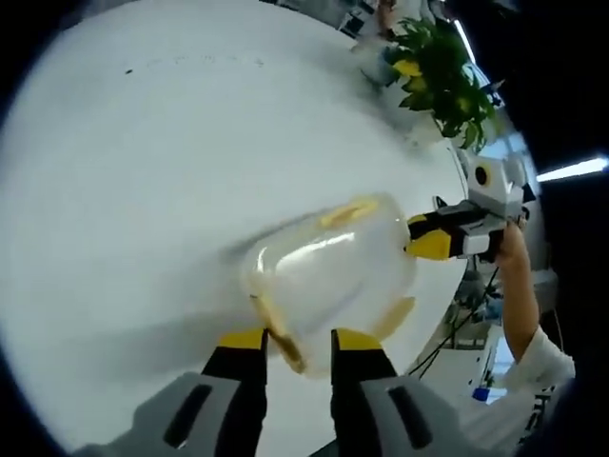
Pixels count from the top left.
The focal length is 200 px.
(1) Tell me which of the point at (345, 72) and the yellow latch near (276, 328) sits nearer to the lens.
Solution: yellow latch near (276, 328)
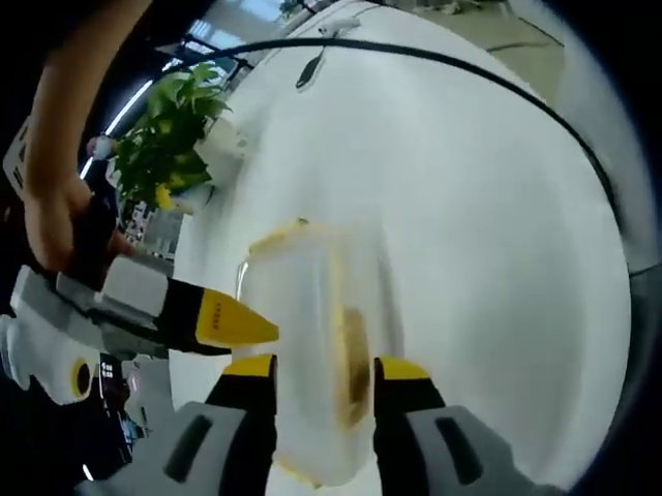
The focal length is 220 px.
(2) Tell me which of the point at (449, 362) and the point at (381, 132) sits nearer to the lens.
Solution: point at (449, 362)
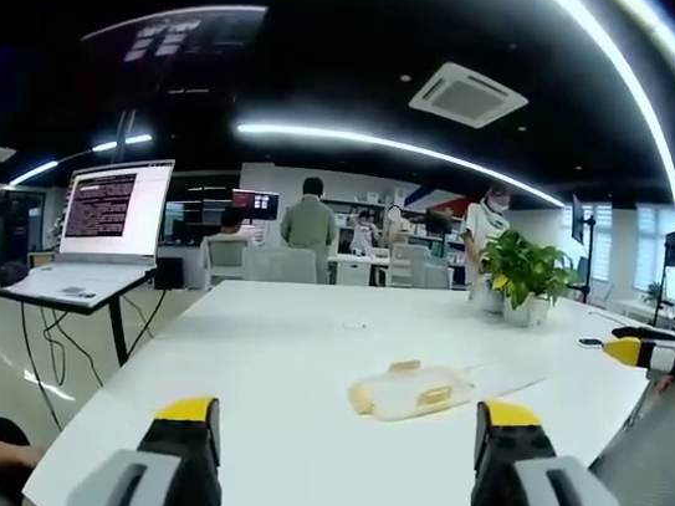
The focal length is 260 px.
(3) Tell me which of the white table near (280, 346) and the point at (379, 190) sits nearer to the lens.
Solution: white table near (280, 346)
